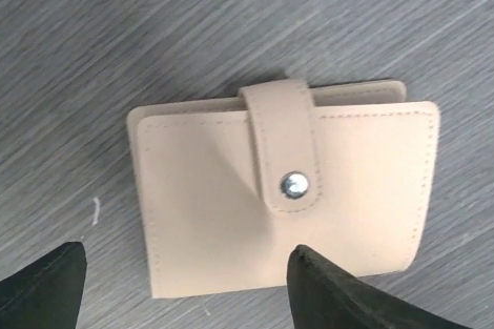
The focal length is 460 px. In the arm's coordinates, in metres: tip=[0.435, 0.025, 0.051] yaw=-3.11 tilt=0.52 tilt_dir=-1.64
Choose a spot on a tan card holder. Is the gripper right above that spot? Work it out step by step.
Tan card holder: pixel (280, 167)
Spot straight below the gripper: (181, 236)
Gap right in the image ≈ 0.033 m
Gap up in the image ≈ 0.026 m
Image right, in the arm's axes = (cos(yaw), sin(yaw)) = (cos(-3.11), sin(-3.11)) = (-1.000, -0.032)
Image up, in the arm's axes = (-sin(yaw), cos(yaw)) = (0.032, -1.000)
Move = gap right × image right + gap up × image up = 0.033 × (-1.000, -0.032) + 0.026 × (0.032, -1.000) = (-0.032, -0.027) m
Target = tip + move = (0.435, 0.025) + (-0.032, -0.027) = (0.403, -0.002) m
Distance to move = √((-0.032)² + (-0.027)²) = 0.042 m
Lined up (within 0.02 m)? 0.042 ≥ 0.02, so no
